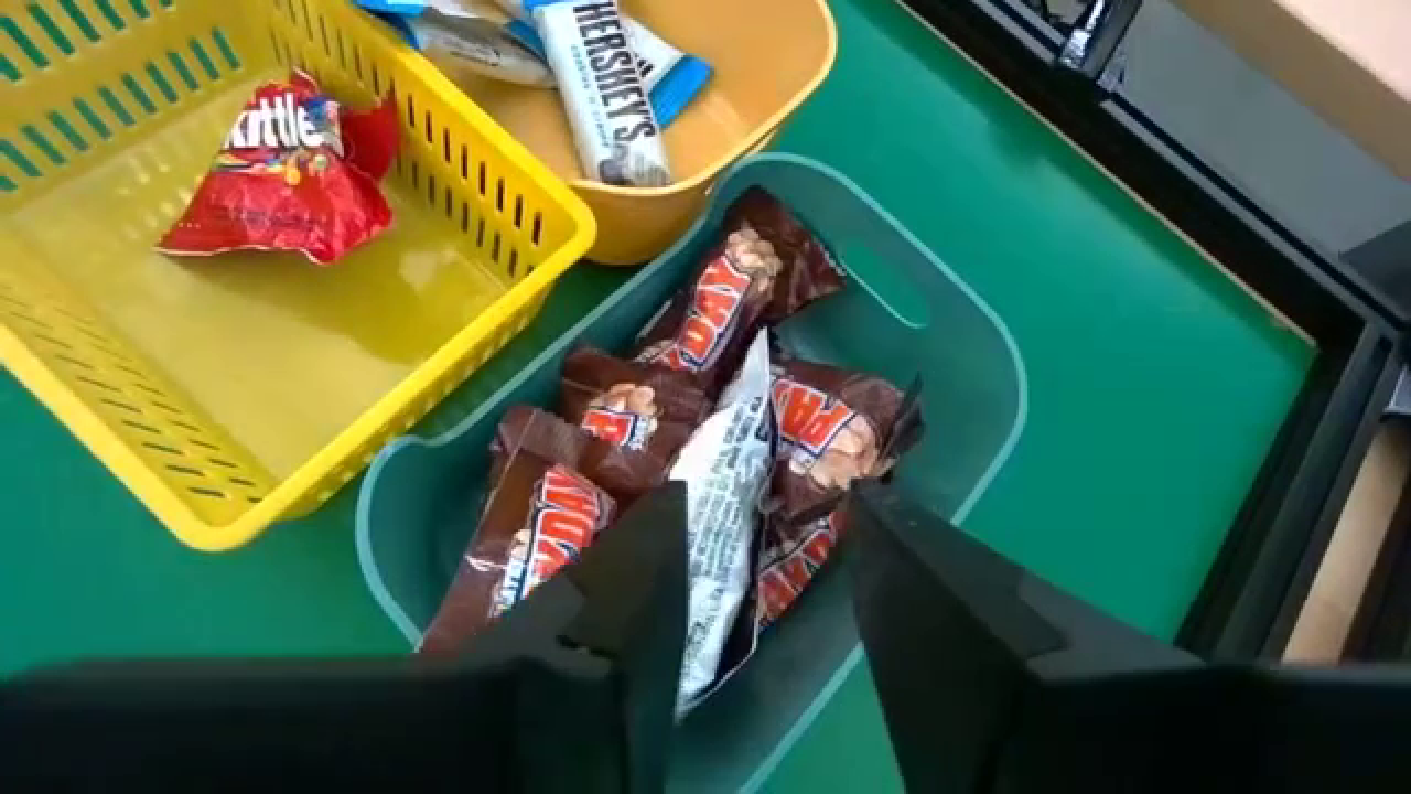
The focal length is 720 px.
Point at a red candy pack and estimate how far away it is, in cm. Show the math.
Pixel: (287, 197)
Edge pixels: (274, 249), (284, 82)
Size in pixels = sqrt((284 - 274)^2 + (249 - 82)^2) = 167 px
Real size: about 4.5 cm
Depth = focal length * real size / size in pixels = 720 * 4.5 / 167 = 19.4 cm
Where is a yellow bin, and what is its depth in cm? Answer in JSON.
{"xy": [237, 367], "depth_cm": 20.5}
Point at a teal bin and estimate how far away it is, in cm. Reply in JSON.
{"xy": [909, 323], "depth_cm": 20.8}
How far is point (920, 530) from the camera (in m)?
0.085
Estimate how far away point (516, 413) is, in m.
0.173
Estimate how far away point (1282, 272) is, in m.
0.290
